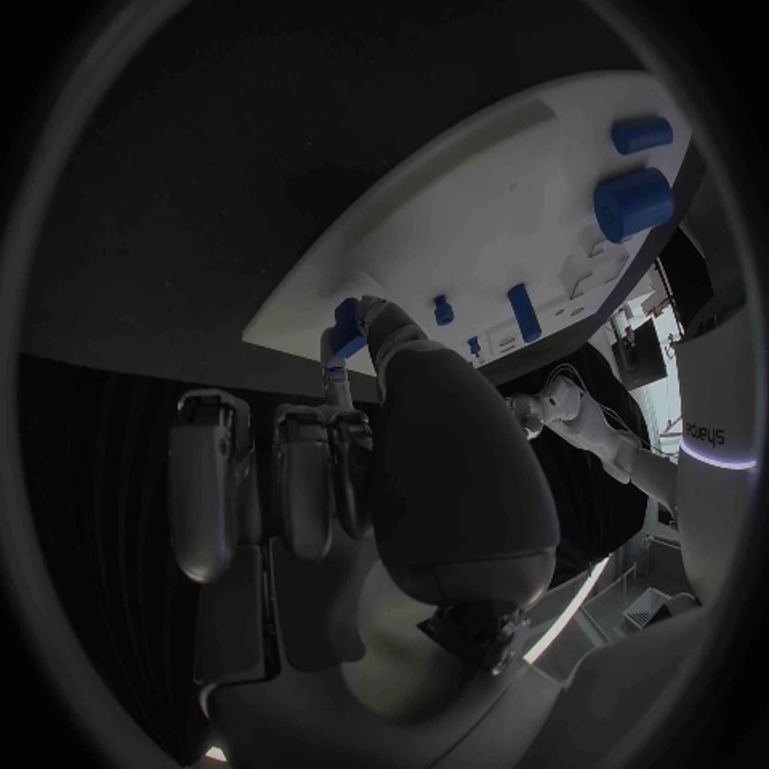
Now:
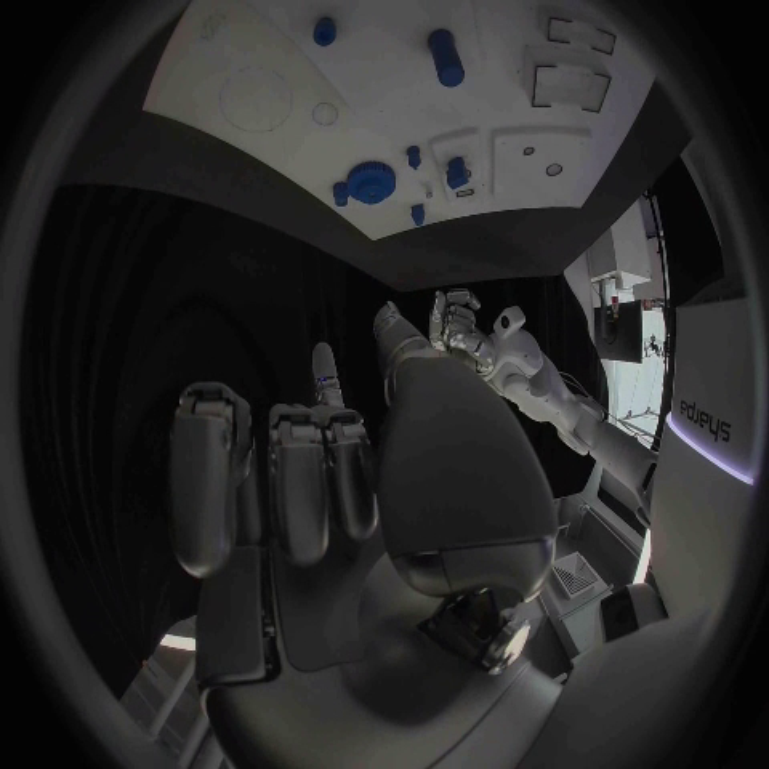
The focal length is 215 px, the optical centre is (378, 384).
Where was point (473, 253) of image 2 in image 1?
[506, 370]
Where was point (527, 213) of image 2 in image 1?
[553, 334]
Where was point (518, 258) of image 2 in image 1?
[544, 357]
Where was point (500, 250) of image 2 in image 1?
[529, 359]
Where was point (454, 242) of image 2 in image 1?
[492, 370]
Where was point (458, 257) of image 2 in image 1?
[494, 376]
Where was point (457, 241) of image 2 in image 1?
[494, 368]
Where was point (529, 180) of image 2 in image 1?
[557, 321]
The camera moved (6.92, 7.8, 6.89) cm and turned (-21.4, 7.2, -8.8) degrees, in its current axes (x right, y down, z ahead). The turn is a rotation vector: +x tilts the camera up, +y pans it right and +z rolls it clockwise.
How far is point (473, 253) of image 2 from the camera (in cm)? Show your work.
In image 1: (506, 370)
Lens distortion: too large to triangulate
Estimated depth ≈ 47.1 cm
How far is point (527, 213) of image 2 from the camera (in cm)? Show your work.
In image 1: (553, 334)
Lens distortion: too large to triangulate
Estimated depth ≈ 27.2 cm
